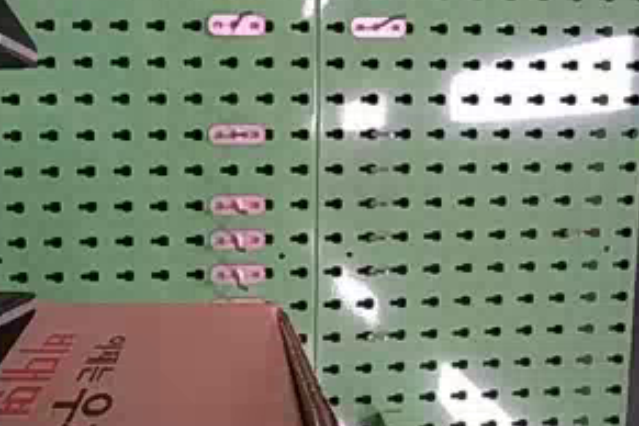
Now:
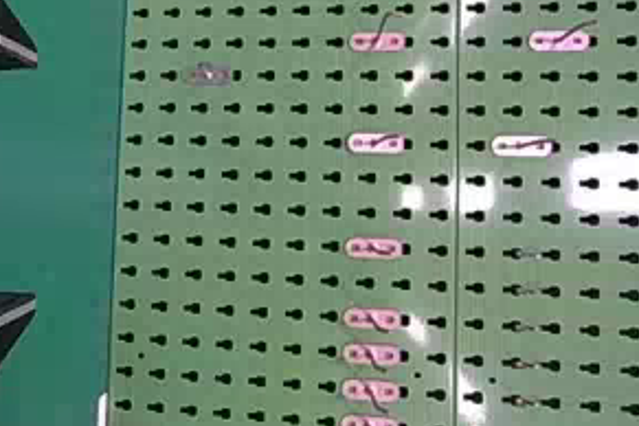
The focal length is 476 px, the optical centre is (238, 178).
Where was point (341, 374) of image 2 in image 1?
[209, 261]
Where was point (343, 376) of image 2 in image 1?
[211, 263]
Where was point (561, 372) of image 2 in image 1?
[408, 241]
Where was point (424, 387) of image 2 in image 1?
[288, 266]
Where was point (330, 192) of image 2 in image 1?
[191, 78]
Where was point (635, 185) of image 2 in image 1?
[476, 65]
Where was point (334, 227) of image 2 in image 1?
[197, 114]
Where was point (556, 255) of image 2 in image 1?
[407, 134]
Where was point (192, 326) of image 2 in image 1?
[52, 226]
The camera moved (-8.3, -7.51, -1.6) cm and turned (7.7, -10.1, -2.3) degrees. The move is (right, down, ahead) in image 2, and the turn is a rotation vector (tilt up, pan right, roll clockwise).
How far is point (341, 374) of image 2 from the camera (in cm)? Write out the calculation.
Match in image 1: (209, 261)
Lens distortion: small
Without the rotation = (209, 261) rotated by (-7.7, 10.1, 2.3) degrees = (289, 330)
Shift in x = 289 − 341 = -52 px
Pixels from centre = 289 − 238 = 51 px
Depth = (focal length × move right − pixels from centre × move ahead) / shift = (476 × (-8.3) − 51 × (-1.6)) / (-52) = (-3950.8 − (-81.6)) / (-52) = -3869.2 / (-52) = 74.4 cm
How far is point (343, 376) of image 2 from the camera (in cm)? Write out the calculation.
Match in image 1: (211, 263)
Lens distortion: small
Without the rotation = (211, 263) rotated by (-7.7, 10.1, 2.3) degrees = (291, 332)
Shift in x = 291 − 343 = -52 px
Pixels from centre = 291 − 238 = 53 px
Depth = (focal length × move right − pixels from centre × move ahead) / shift = (476 × (-8.3) − 53 × (-1.6)) / (-52) = (-3950.8 − (-84.8)) / (-52) = -3866 / (-52) = 74.3 cm
